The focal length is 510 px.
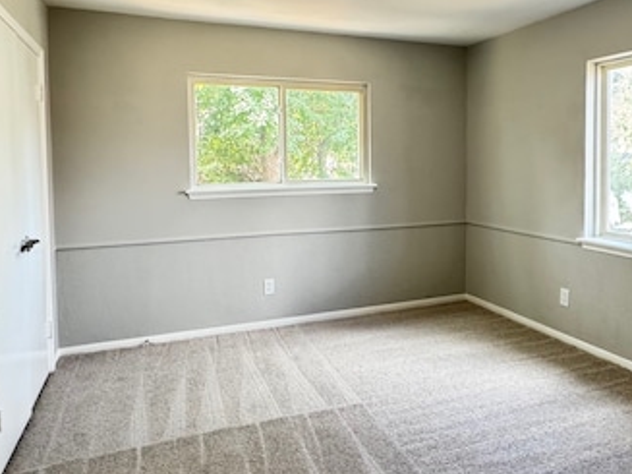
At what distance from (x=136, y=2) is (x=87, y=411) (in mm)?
2512

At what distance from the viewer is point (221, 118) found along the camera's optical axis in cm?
401

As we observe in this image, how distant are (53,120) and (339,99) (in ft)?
7.00

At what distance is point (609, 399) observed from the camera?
2866mm

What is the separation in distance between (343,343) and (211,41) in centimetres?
247

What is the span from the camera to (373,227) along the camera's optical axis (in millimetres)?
4494

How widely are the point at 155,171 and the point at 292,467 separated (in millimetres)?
2367

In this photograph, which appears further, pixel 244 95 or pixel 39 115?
pixel 244 95

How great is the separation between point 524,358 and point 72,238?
323 cm

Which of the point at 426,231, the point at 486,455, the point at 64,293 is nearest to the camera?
the point at 486,455

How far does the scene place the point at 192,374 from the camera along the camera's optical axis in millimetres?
3458

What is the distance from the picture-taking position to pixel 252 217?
163 inches

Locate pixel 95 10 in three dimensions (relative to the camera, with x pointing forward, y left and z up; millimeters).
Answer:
(3586, 1523, 1595)

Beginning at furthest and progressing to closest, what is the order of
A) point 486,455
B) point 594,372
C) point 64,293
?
1. point 64,293
2. point 594,372
3. point 486,455

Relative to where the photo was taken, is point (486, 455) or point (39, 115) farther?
point (39, 115)

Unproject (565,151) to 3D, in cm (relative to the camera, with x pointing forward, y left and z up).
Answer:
(354, -182, 62)

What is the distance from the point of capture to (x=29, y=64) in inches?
118

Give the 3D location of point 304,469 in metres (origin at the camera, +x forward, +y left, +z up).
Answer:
(2.40, 0.04, -1.00)

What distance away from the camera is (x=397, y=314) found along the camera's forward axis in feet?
14.8

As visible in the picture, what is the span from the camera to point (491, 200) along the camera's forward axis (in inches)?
173

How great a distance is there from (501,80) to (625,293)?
6.48ft

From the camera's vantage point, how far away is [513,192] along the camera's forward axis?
13.5 ft

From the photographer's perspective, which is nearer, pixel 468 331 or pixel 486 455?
pixel 486 455
